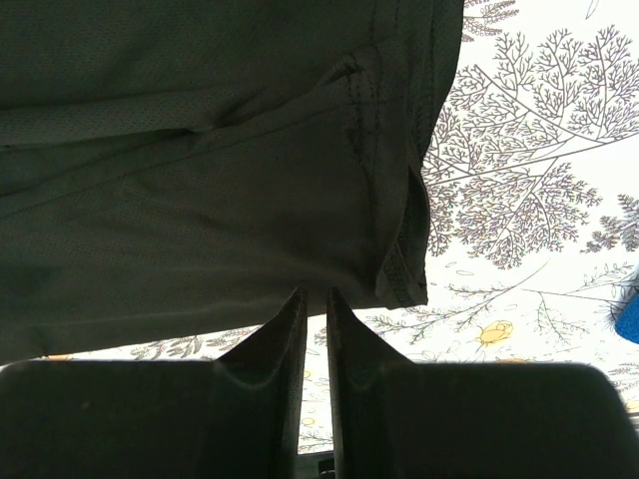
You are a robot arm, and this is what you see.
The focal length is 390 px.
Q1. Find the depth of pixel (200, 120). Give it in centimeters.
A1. about 15.1 cm

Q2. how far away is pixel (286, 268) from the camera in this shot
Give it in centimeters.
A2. about 19.3 cm

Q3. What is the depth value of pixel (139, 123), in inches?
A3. about 5.9 in

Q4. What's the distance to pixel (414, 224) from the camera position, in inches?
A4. about 7.0 in

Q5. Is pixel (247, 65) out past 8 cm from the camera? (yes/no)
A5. yes

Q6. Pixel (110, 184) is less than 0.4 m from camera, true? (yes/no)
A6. yes

